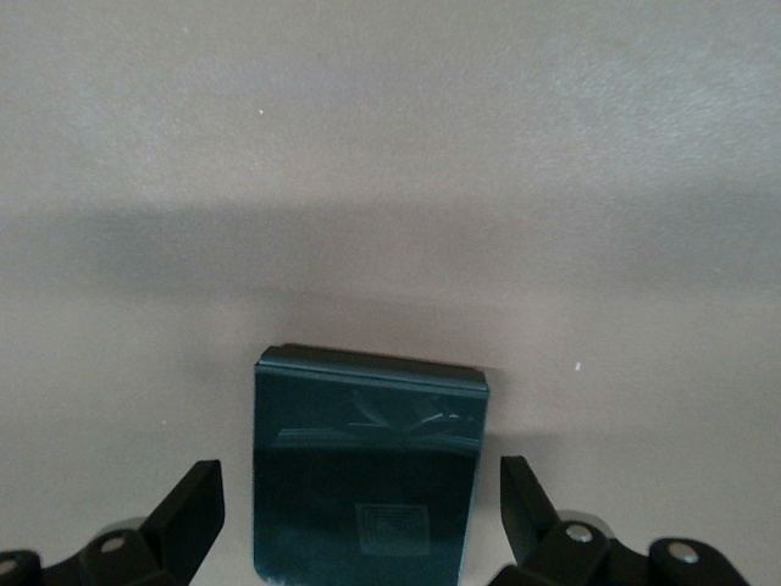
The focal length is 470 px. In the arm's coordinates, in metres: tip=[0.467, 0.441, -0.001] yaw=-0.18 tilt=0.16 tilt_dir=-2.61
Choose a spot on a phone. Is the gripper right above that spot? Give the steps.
Phone: at (366, 470)
Spot straight below the gripper: (362, 466)
Offset right in the picture ≈ 0.005 m
Offset up in the picture ≈ 0.010 m
Picture right, in the arm's axes = (cos(yaw), sin(yaw)) = (cos(-0.18), sin(-0.18)) = (0.984, -0.179)
Picture up, in the arm's axes = (-sin(yaw), cos(yaw)) = (0.179, 0.984)
Move = offset right × picture right + offset up × picture up = 0.005 × (0.984, -0.179) + 0.010 × (0.179, 0.984) = (0.007, 0.009) m
New position = tip + move = (0.467, 0.441) + (0.007, 0.009) = (0.474, 0.450) m
Length of the move = √(0.007² + 0.009²) = 0.011 m
Lined up (within 0.02 m)? 0.011 < 0.02, so yes
